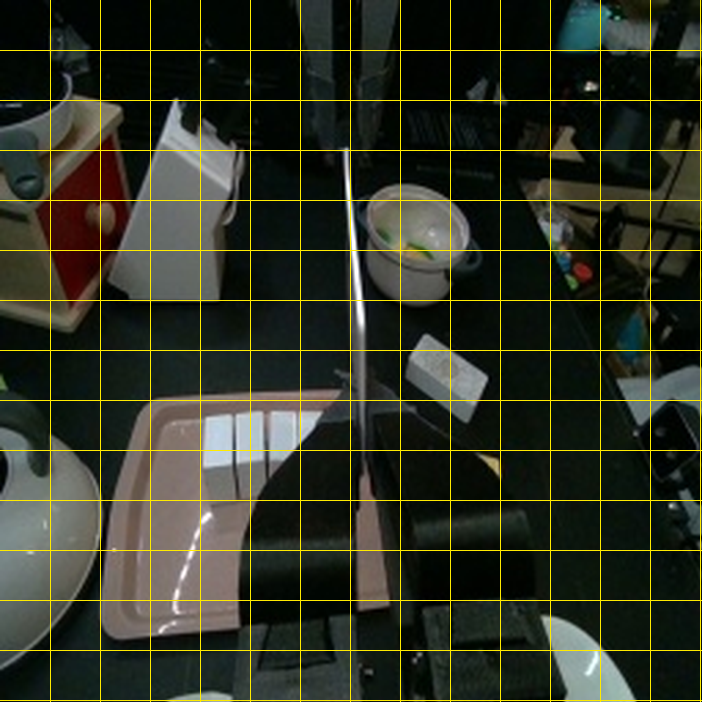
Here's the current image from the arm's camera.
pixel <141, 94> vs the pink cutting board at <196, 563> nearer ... the pink cutting board at <196, 563>
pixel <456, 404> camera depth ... 0.375 m
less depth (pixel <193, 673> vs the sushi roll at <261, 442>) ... pixel <193, 673>
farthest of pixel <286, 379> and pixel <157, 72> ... pixel <157, 72>
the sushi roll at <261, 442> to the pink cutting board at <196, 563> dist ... 0.075 m
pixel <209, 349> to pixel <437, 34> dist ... 0.570 m
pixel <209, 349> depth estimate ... 0.394 m
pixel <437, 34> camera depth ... 0.704 m
